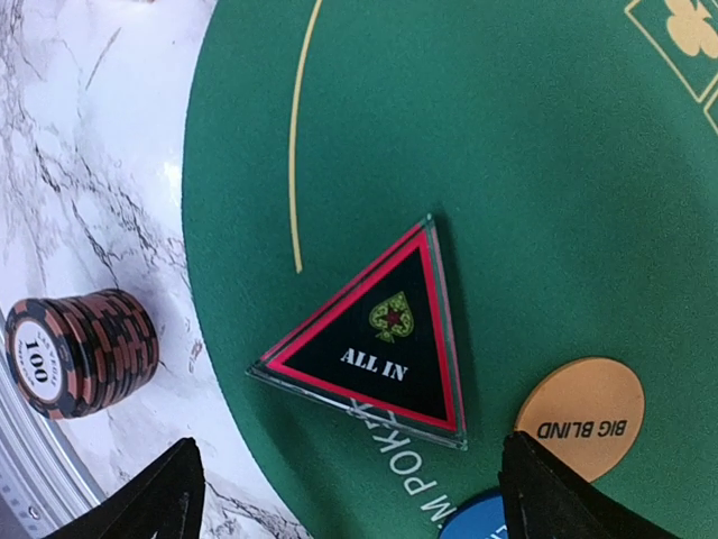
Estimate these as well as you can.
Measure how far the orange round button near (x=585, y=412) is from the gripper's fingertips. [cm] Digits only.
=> 7.5
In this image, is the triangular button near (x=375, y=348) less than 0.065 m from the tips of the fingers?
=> Yes
